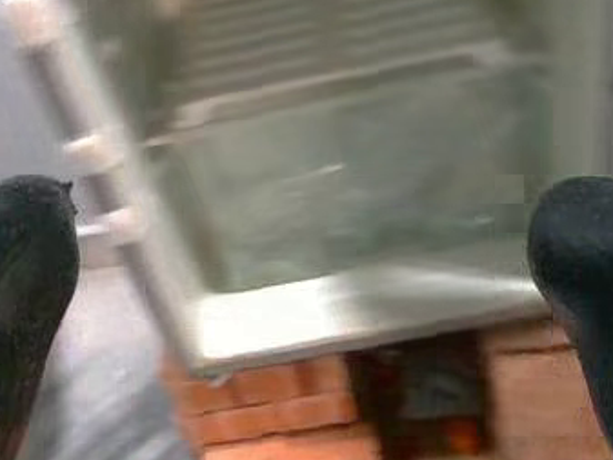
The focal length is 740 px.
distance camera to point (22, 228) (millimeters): 80
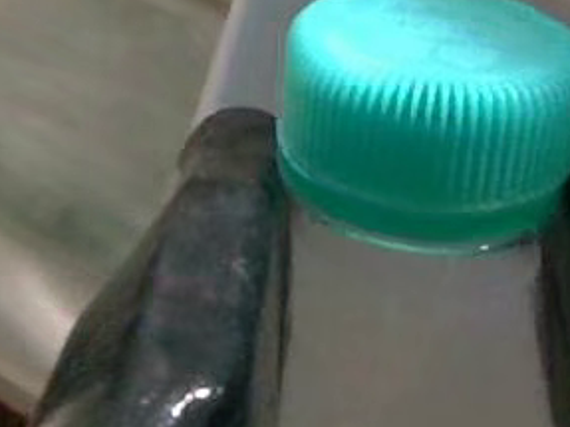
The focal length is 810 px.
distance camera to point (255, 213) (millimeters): 71
